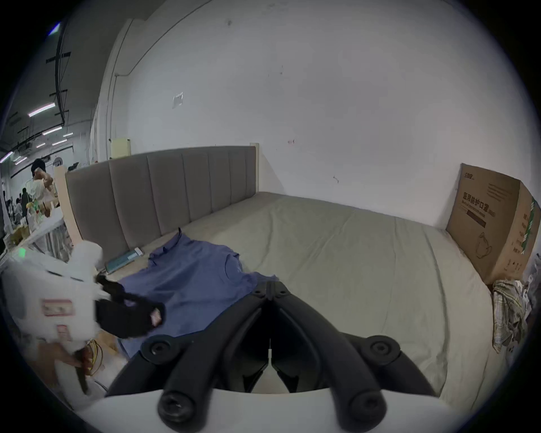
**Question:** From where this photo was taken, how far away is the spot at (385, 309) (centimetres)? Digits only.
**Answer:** 28.5

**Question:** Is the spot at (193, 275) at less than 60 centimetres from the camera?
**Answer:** Yes

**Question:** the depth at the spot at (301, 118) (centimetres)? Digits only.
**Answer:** 92.8

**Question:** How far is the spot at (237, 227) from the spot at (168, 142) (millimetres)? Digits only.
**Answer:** 1775

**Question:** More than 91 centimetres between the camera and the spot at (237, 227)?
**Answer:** No

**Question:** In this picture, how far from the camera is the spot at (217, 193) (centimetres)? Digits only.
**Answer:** 83.8

